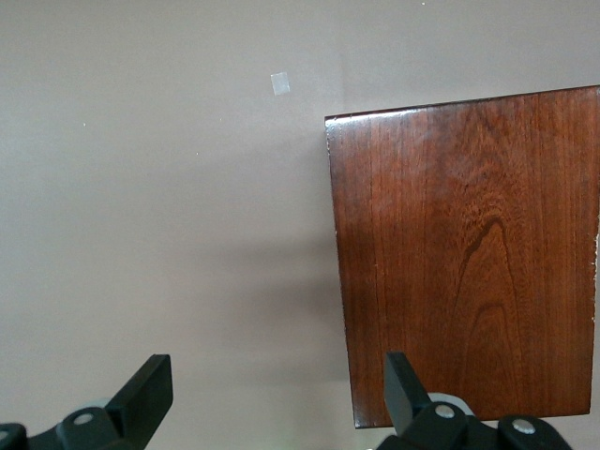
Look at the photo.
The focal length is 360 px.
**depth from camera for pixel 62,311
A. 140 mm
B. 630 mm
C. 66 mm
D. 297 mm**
B.

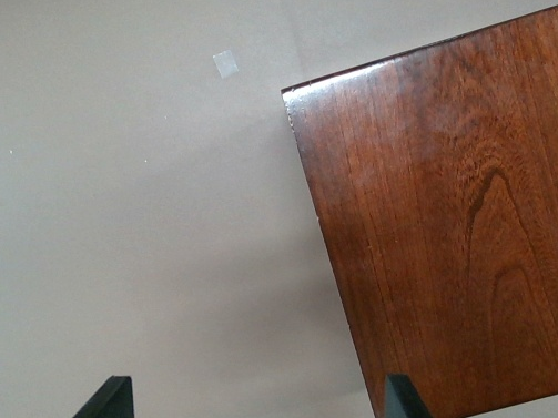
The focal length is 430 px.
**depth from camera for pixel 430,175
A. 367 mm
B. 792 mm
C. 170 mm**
A.

